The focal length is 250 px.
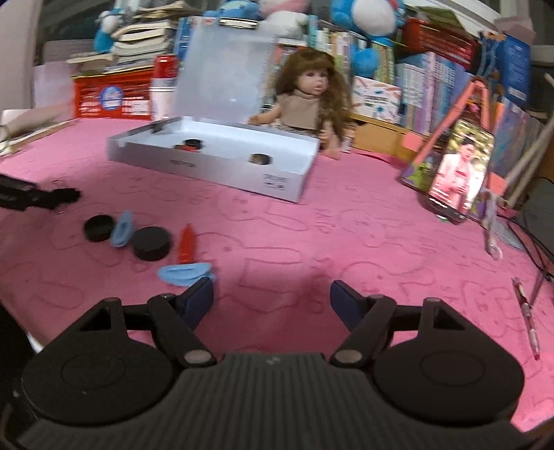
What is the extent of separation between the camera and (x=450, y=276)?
8.69 inches

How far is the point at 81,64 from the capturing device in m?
0.55

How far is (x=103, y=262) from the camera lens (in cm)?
16.8

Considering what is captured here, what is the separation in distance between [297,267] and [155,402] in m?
0.17

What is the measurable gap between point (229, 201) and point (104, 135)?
0.40 meters

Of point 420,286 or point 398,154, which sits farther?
point 398,154

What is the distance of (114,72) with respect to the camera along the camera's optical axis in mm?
546

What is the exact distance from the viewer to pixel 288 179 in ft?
0.94

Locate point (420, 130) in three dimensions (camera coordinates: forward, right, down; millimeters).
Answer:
(562, 379, -232)

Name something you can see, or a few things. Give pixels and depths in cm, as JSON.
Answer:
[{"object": "blue clip", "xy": [185, 272], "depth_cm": 16.6}]

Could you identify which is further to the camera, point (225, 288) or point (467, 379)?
point (225, 288)

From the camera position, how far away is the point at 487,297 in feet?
0.64

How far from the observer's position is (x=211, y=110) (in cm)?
55.7

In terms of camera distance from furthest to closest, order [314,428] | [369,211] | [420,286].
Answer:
[369,211], [420,286], [314,428]

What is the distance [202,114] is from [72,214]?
0.43m

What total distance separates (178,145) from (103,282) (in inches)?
11.14

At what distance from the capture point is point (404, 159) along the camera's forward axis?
0.58 m

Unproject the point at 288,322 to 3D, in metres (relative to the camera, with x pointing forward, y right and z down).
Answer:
(0.158, 0.010, 0.066)
